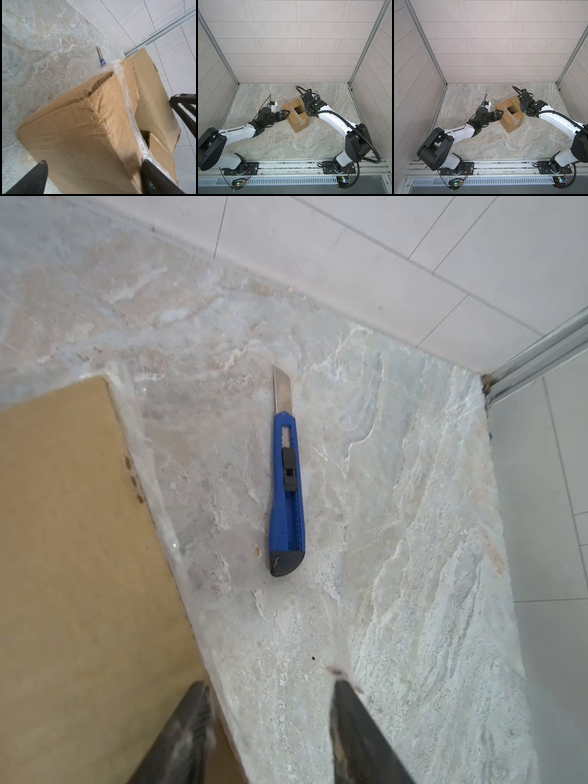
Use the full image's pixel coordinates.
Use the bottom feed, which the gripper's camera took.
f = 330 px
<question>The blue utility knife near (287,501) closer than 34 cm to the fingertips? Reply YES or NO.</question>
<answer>YES</answer>
